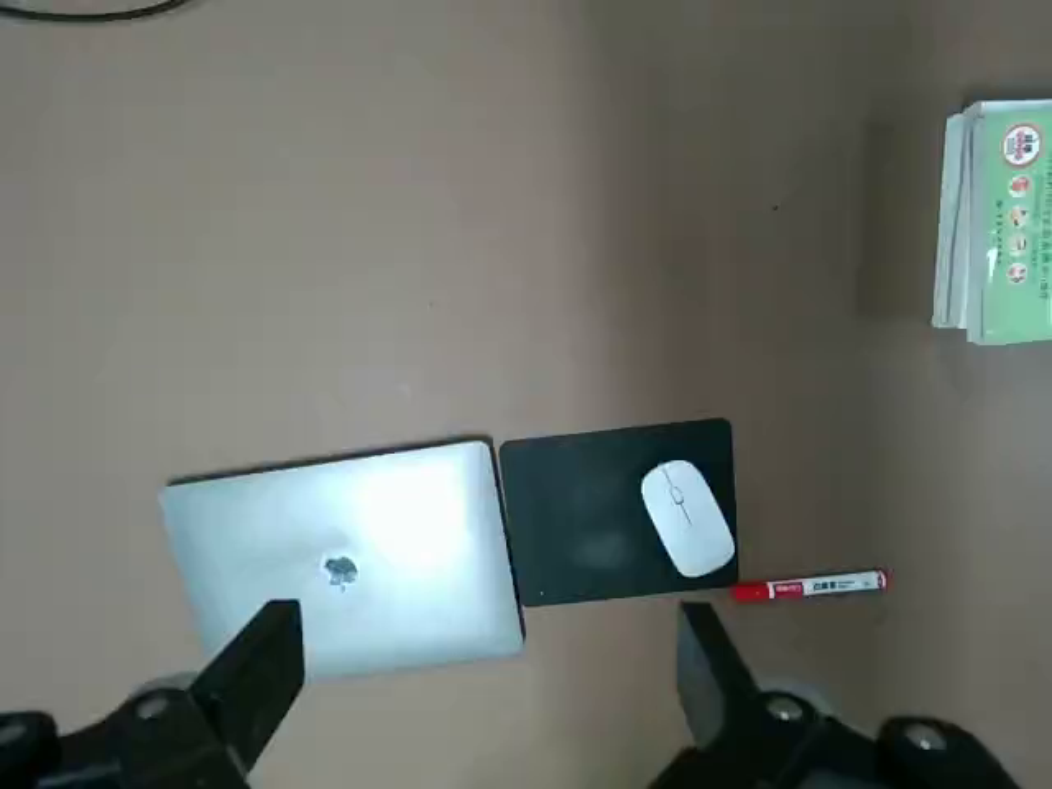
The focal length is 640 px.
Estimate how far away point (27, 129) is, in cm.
52.0
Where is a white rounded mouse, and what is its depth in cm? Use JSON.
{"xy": [692, 526], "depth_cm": 56.0}
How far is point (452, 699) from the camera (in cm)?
62.2
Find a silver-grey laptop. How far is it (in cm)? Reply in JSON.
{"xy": [388, 549], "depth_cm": 58.0}
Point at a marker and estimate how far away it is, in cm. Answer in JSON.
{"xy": [872, 579], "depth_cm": 58.8}
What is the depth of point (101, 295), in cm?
54.6
